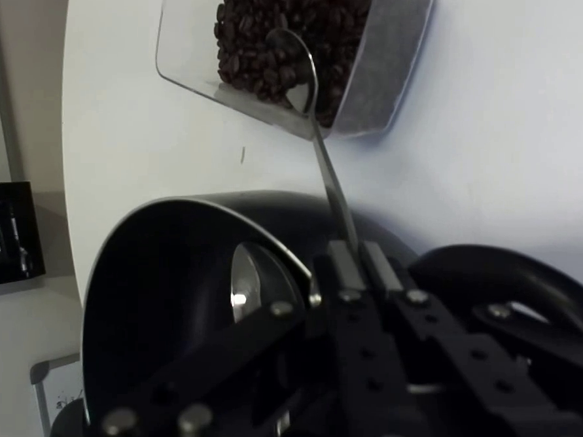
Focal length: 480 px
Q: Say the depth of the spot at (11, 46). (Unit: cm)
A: 124.1 centimeters
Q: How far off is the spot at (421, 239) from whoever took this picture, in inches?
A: 10.5 inches
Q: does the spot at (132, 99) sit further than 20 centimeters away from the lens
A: Yep
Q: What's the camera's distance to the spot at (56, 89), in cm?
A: 130.2 centimeters
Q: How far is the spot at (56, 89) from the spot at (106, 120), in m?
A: 0.983 meters
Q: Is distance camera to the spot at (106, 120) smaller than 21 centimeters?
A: Nope
